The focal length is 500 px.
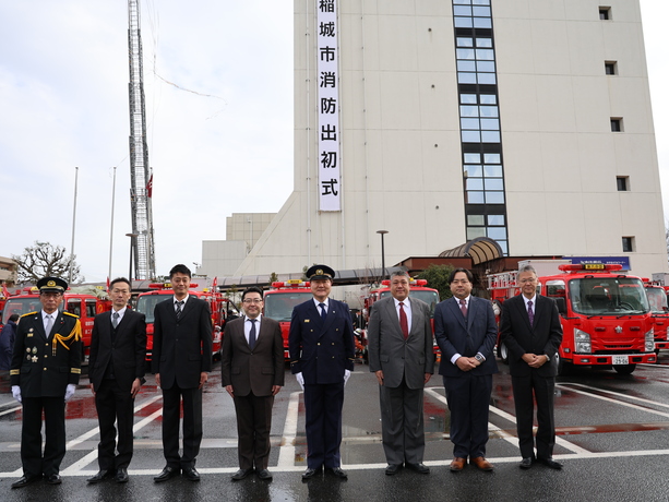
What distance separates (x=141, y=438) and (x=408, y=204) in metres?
31.9

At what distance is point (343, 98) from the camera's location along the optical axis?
122 ft

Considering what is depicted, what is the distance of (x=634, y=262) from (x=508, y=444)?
3784 centimetres

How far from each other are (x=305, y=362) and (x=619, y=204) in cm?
3993

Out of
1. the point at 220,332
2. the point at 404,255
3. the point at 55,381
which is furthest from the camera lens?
the point at 404,255

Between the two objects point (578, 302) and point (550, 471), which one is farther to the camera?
point (578, 302)

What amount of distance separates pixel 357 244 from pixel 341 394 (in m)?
31.4

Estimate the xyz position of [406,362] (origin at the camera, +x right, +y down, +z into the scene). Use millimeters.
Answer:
(770, 1198, 5385)

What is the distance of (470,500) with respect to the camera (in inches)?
172

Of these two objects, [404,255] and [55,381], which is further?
[404,255]

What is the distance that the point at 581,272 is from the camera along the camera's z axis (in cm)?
1196

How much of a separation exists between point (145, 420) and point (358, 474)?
422cm

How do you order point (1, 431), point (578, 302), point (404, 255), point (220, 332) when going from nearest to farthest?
point (1, 431), point (578, 302), point (220, 332), point (404, 255)

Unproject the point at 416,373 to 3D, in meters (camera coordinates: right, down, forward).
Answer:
(0.87, 1.31, 5.38)

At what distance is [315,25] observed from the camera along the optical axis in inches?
1486

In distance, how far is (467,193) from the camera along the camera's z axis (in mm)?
37749

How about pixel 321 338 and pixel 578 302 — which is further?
pixel 578 302

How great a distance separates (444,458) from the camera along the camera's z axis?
561 centimetres

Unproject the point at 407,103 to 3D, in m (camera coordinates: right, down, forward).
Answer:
(5.50, -11.15, 37.90)

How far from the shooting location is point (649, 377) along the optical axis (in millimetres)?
11911

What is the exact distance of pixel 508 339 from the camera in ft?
18.8

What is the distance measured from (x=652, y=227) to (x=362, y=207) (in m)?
22.1

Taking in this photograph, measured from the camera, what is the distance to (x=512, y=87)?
38765 mm
